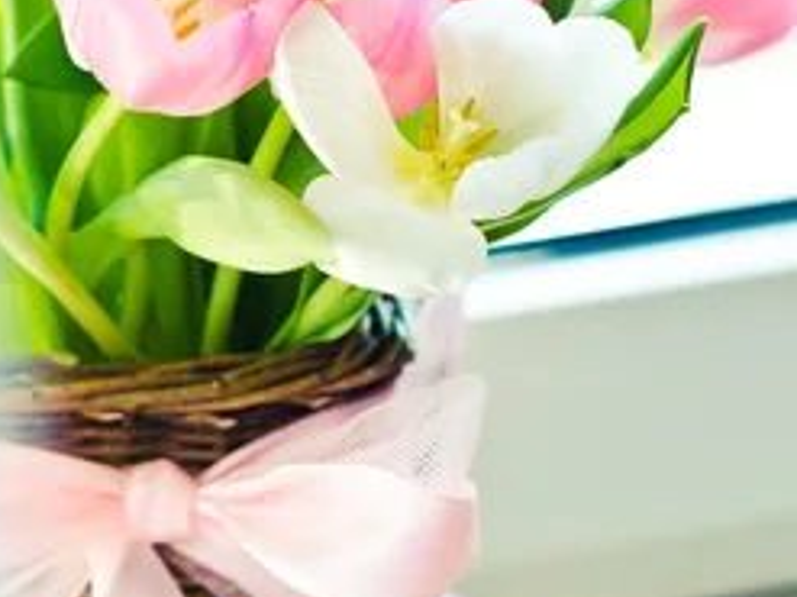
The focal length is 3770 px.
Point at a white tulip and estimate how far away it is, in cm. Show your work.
Pixel: (466, 143)
Endpoints: (308, 204), (634, 46)
Apparent size = √((634 - 308)² + (204 - 46)²) = 362 px
True size ≈ 8.9 cm
Distance = focal length · true size / apparent size = 3770 · 8.9 / 362 = 92.7 cm
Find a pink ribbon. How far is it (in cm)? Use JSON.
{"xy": [308, 592], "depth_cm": 100.3}
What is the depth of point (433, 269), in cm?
92.2
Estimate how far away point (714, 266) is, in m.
1.32
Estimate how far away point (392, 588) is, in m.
0.99
